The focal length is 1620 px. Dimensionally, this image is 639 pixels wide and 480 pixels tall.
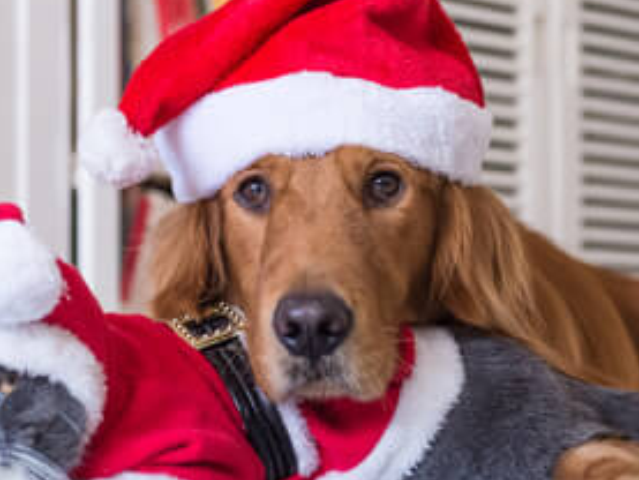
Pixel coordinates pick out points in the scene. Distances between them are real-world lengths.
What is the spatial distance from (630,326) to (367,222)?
2.67 feet

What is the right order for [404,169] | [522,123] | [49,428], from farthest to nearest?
[522,123] → [404,169] → [49,428]

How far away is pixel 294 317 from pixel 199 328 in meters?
0.21

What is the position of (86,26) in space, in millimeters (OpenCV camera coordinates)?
(-374, -343, 2596)

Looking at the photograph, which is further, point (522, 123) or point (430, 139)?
point (522, 123)

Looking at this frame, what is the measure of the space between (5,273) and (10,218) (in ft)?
0.38

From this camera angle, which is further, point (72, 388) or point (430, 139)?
point (430, 139)

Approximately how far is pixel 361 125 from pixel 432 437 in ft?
0.97

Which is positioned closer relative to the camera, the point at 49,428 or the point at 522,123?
the point at 49,428

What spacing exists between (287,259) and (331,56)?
238 mm

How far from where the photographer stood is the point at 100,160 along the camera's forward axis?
5.13 feet

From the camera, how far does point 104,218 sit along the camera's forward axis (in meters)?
2.58

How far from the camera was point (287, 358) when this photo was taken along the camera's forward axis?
139cm

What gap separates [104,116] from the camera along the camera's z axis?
158 cm

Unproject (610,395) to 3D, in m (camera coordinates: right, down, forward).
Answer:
(0.28, 0.15, 1.57)

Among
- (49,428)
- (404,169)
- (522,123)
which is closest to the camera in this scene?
(49,428)

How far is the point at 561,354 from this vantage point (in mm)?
1700

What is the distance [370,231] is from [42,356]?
0.34m

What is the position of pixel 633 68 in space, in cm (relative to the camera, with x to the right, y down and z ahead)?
(67, -37, 349)

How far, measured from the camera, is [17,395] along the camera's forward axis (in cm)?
130

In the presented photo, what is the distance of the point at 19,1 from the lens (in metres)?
2.59

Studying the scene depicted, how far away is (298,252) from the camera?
1.43 metres

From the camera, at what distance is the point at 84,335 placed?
135cm
